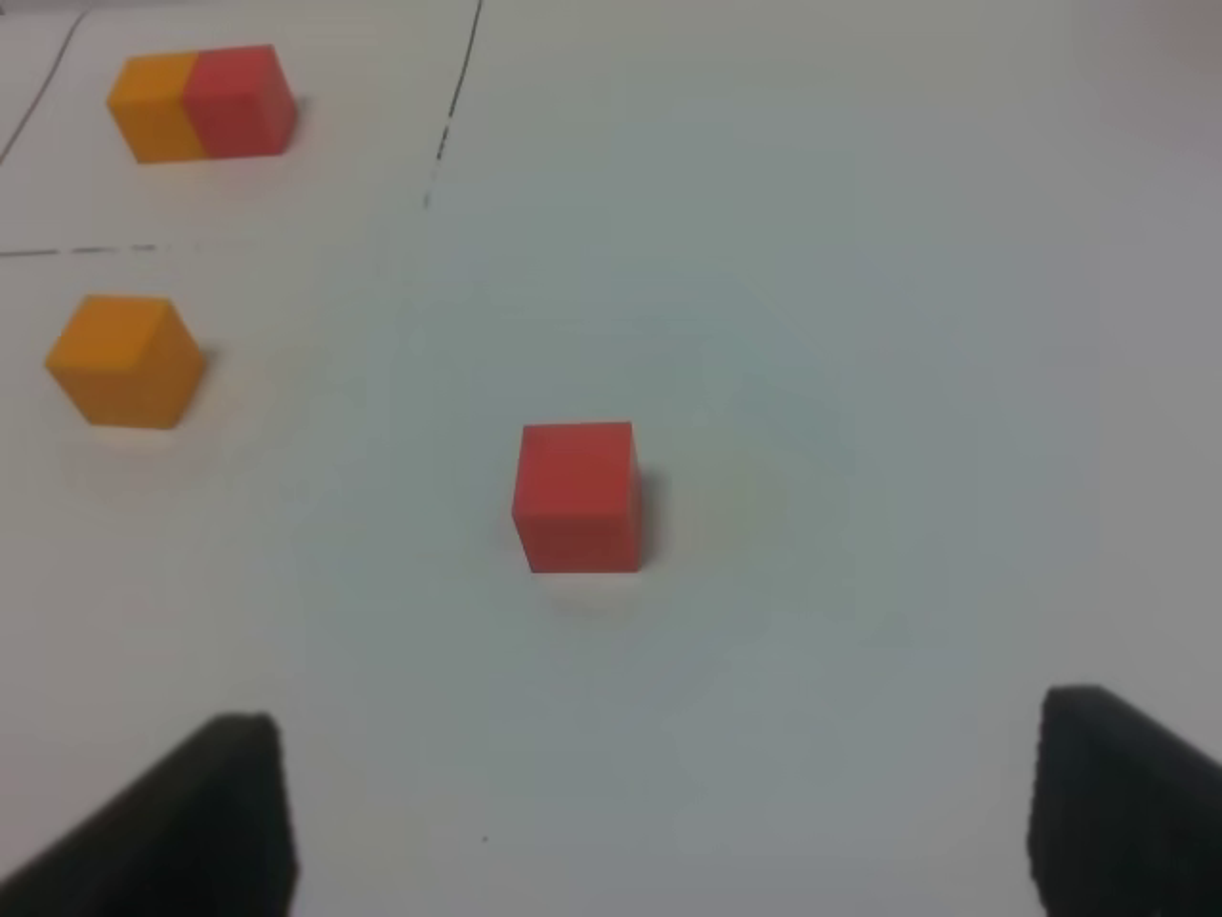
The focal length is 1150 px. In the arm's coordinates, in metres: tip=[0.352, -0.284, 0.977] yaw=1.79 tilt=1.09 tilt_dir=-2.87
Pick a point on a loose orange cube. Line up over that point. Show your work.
Loose orange cube: pixel (125, 360)
Spot straight below the gripper: below the picture
Offset right in the picture ≈ -0.219 m
Offset up in the picture ≈ 0.279 m
Picture right, in the arm's axes = (cos(yaw), sin(yaw)) = (cos(1.79), sin(1.79)) = (-0.217, 0.976)
Picture up, in the arm's axes = (-sin(yaw), cos(yaw)) = (-0.976, -0.217)
Move = offset right * picture right + offset up * picture up = -0.219 * (-0.217, 0.976) + 0.279 * (-0.976, -0.217) = (-0.225, -0.274) m
New position = tip + move = (0.352, -0.284) + (-0.225, -0.274) = (0.127, -0.558) m
Distance to move = sqrt((-0.225)^2 + (-0.274)^2) = 0.355 m
Already lined up (within 0.02 m)? 0.355 >= 0.02, so no
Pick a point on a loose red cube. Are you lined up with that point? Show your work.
Loose red cube: pixel (577, 497)
Spot straight below the gripper: below the picture
Offset right in the picture ≈ -0.034 m
Offset up in the picture ≈ 0.191 m
Picture right, in the arm's axes = (cos(yaw), sin(yaw)) = (cos(1.79), sin(1.79)) = (-0.217, 0.976)
Picture up, in the arm's axes = (-sin(yaw), cos(yaw)) = (-0.976, -0.217)
Move = offset right * picture right + offset up * picture up = -0.034 * (-0.217, 0.976) + 0.191 * (-0.976, -0.217) = (-0.179, -0.075) m
New position = tip + move = (0.352, -0.284) + (-0.179, -0.075) = (0.173, -0.359) m
Distance to move = sqrt((-0.179)^2 + (-0.075)^2) = 0.194 m
Lined up (within 0.02 m)? 0.194 >= 0.02, so no
